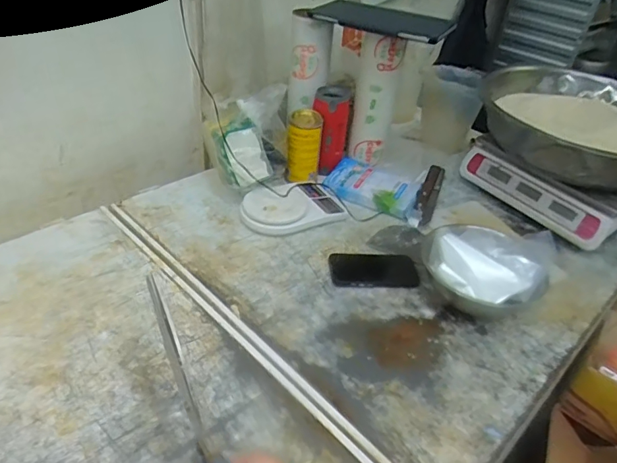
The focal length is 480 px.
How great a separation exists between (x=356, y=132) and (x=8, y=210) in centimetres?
72.4

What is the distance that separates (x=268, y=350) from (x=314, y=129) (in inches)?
19.63

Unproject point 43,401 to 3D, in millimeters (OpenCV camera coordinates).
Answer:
(-328, 210, 593)

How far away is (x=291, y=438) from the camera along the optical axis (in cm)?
57.9

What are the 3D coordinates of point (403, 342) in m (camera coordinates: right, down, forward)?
(0.144, 0.168, 0.723)

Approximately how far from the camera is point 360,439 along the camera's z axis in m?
0.588

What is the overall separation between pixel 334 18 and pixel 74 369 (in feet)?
2.559

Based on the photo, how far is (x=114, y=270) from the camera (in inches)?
30.88

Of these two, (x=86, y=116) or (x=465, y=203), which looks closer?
(x=86, y=116)

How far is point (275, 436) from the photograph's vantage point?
1.907ft

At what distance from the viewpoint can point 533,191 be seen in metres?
1.015

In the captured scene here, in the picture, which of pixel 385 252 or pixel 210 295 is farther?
pixel 385 252

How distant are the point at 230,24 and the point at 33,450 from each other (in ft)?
2.737

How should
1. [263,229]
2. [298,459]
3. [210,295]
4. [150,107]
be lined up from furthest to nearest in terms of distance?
[150,107] → [263,229] → [210,295] → [298,459]

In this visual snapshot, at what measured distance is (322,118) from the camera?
1.014 meters

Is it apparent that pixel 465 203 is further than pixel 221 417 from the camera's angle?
Yes

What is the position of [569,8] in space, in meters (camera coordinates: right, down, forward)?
(1.206, -1.029, 2.209)

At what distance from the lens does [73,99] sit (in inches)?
36.11

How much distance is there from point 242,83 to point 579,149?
69.1 centimetres

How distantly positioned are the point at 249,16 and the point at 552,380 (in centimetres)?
87.3

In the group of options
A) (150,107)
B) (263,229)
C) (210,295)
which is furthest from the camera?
(150,107)

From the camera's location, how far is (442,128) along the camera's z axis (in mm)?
1262

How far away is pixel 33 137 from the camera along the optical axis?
35.11 inches
